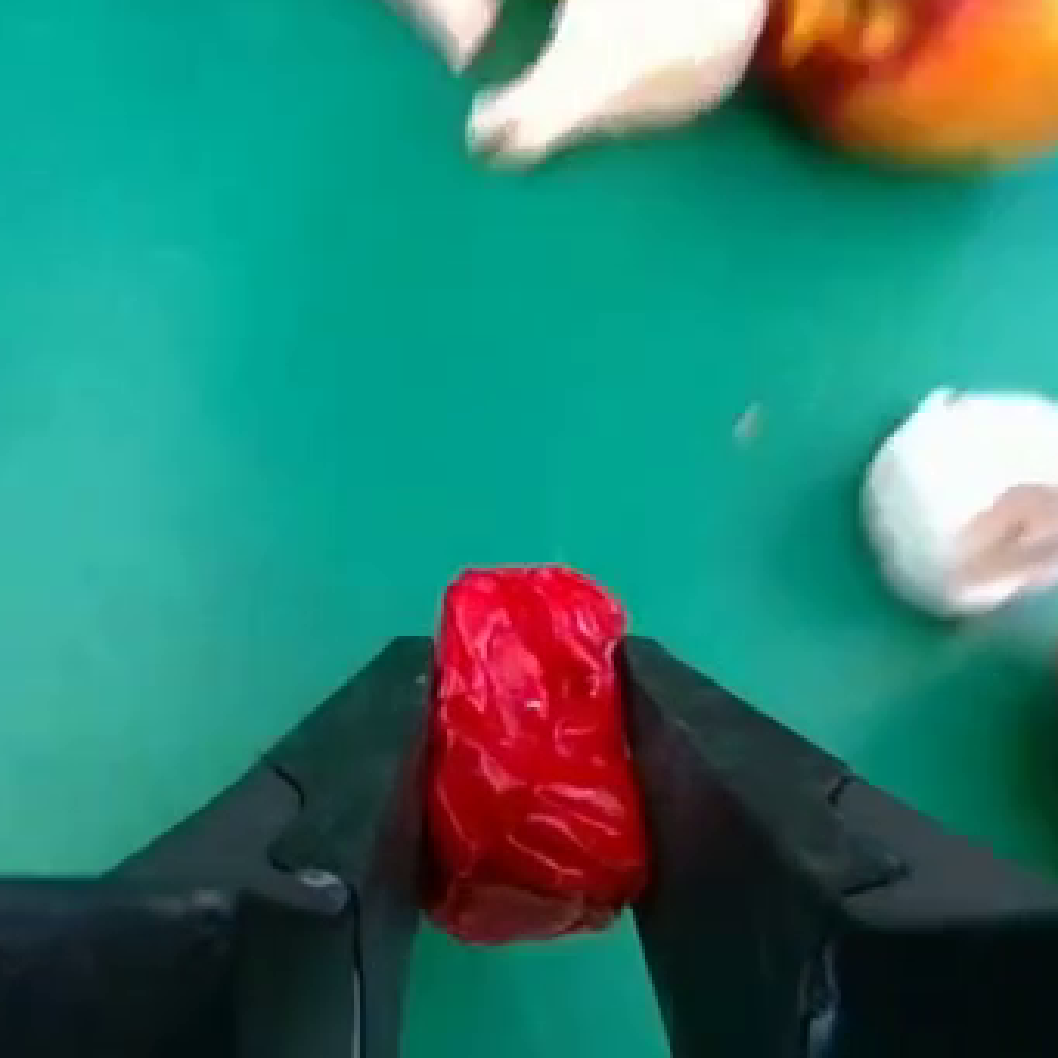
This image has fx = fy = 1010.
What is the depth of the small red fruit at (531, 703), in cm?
9.4
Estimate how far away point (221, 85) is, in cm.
17.0
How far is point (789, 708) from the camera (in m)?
0.139
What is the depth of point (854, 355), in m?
0.179
